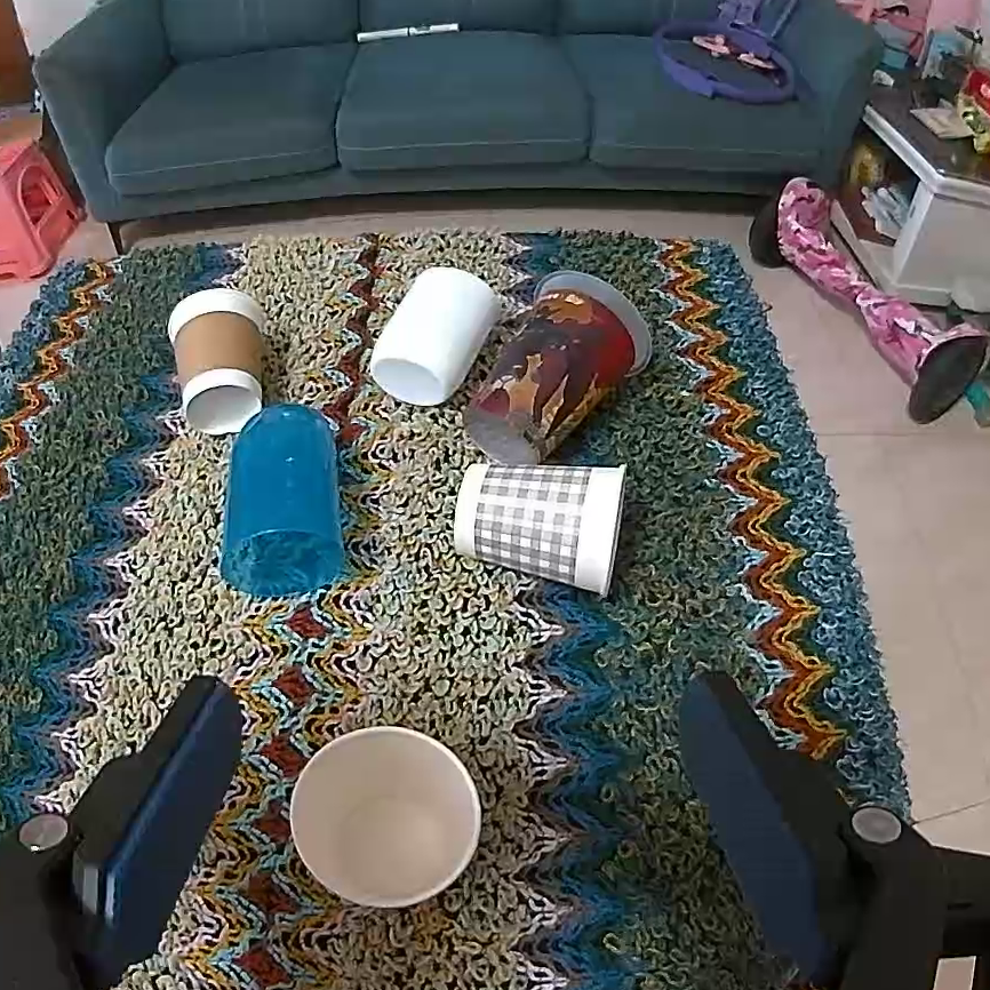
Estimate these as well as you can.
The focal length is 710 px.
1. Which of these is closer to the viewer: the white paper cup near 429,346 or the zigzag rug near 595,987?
The zigzag rug.
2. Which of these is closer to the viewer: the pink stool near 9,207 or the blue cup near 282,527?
The blue cup.
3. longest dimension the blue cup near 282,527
Approximately 10.7 centimeters.
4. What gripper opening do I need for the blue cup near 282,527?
Approximately 6.1 centimeters.
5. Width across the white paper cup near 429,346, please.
Approximately 6.2 centimeters.
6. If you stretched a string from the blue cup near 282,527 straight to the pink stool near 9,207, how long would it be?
Approximately 176.9 centimeters.
